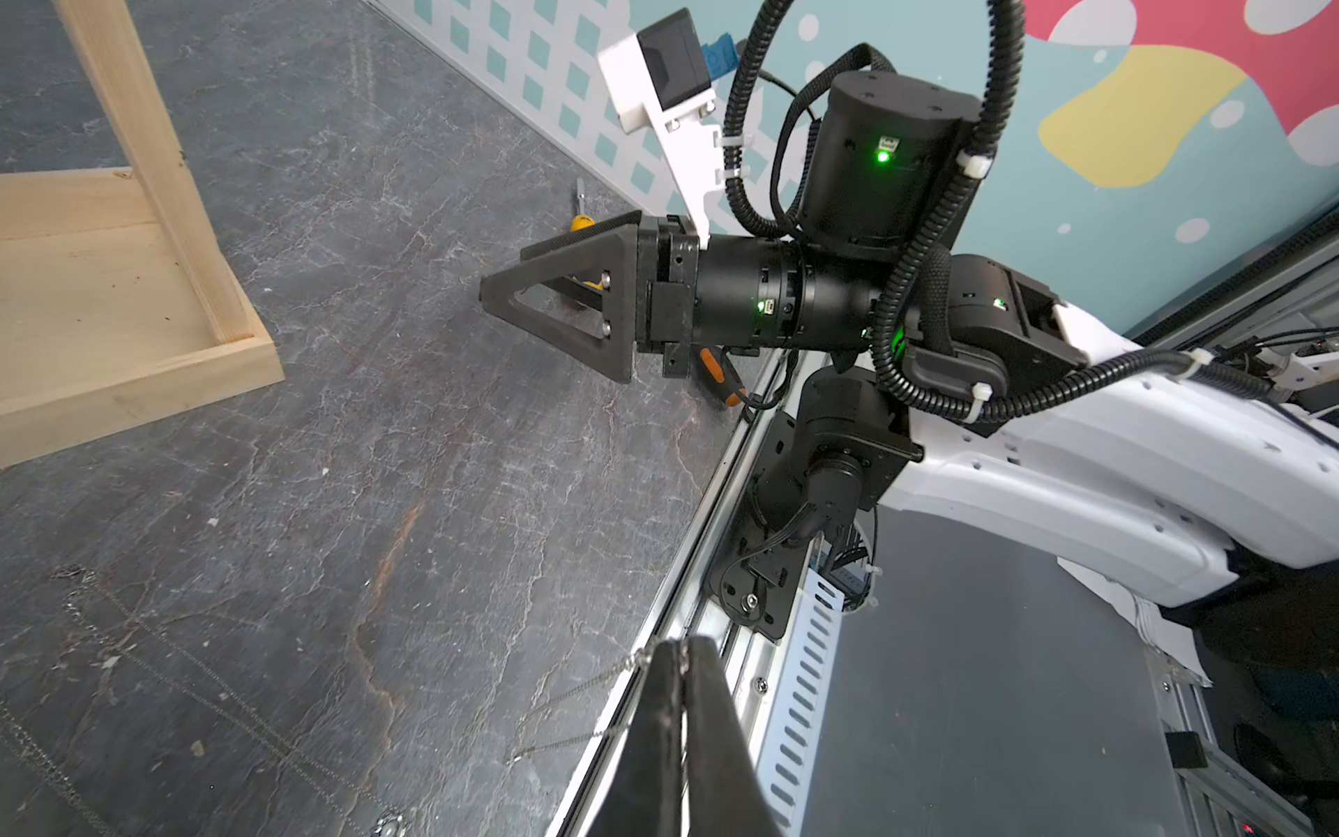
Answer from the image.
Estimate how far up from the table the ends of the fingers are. 0.221 m
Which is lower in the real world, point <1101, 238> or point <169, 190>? point <169, 190>
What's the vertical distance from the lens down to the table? 0.318 m
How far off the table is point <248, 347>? 0.039 m
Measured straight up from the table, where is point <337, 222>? 0.000 m
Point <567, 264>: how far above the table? 0.176 m
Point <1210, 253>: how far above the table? 0.267 m
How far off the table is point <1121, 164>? 0.277 m
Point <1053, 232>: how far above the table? 0.209 m
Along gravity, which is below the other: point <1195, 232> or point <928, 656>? point <928, 656>
